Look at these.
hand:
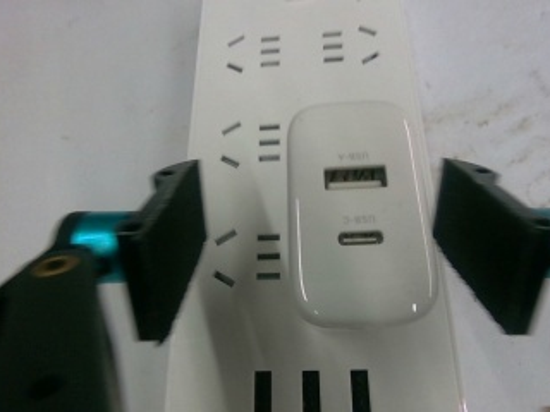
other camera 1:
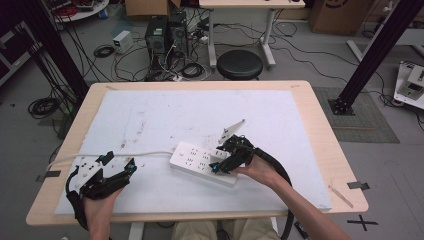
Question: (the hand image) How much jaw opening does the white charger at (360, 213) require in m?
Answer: 0.043 m

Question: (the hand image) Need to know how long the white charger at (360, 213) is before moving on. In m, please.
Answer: 0.078 m

